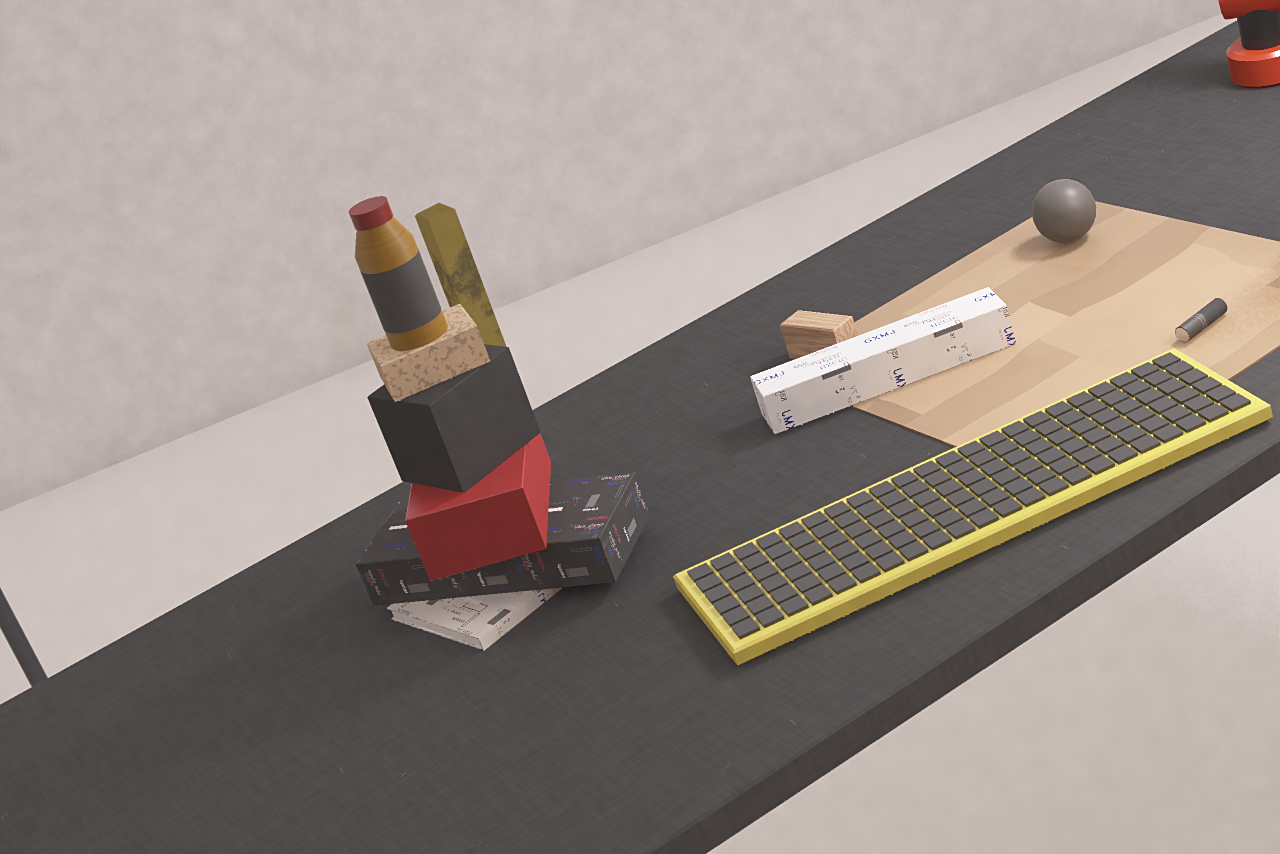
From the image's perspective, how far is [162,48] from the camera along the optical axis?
167.99 inches

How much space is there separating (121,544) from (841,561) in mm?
2933

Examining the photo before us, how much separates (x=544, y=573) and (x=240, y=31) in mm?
2933

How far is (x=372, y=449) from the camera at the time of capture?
13.860 ft

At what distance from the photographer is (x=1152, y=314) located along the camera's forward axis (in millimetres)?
1729

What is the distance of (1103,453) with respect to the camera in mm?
1536

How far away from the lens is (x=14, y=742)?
168.9 cm

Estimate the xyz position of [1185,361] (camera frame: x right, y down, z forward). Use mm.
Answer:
(417, -50, 1611)

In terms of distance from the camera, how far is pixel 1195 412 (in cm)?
154.5

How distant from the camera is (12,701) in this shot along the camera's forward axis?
1751mm

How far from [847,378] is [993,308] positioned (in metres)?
0.134

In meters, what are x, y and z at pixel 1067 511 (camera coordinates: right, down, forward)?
(0.305, 0.060, 1.505)

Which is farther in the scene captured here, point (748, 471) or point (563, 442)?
point (563, 442)

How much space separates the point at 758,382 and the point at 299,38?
2807mm

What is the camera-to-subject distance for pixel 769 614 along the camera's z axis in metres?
1.479

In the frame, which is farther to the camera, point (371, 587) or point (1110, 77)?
point (1110, 77)

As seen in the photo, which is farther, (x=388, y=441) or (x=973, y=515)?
(x=388, y=441)
